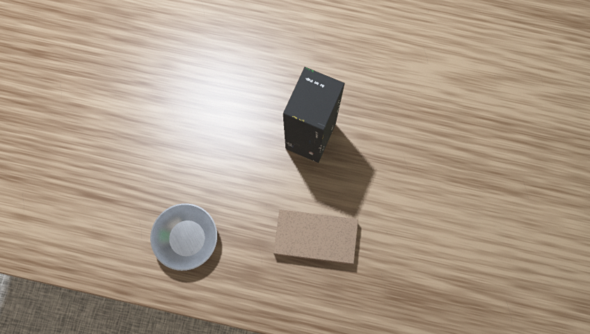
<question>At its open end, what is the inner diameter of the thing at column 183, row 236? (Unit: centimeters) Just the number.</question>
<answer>9.2</answer>
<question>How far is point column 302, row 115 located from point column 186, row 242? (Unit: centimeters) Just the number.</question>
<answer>27.8</answer>
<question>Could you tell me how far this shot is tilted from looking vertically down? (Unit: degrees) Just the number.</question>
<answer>13</answer>
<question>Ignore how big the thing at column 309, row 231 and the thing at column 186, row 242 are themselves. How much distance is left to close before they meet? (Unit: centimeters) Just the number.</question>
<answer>8.3</answer>
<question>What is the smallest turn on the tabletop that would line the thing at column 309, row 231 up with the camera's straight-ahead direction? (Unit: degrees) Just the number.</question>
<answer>82</answer>
